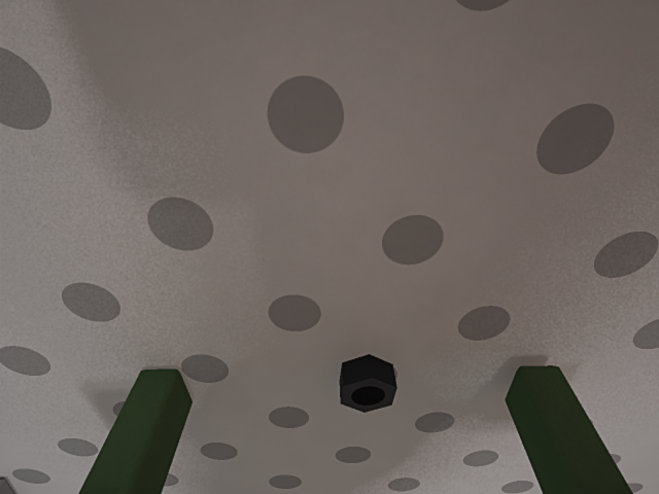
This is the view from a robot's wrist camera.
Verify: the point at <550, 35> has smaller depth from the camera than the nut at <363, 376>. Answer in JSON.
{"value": true}
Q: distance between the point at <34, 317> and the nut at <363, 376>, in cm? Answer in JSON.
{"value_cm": 9.3}
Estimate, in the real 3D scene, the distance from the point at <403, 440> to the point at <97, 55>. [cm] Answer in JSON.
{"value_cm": 15.3}
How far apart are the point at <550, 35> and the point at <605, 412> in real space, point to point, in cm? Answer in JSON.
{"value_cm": 13.6}
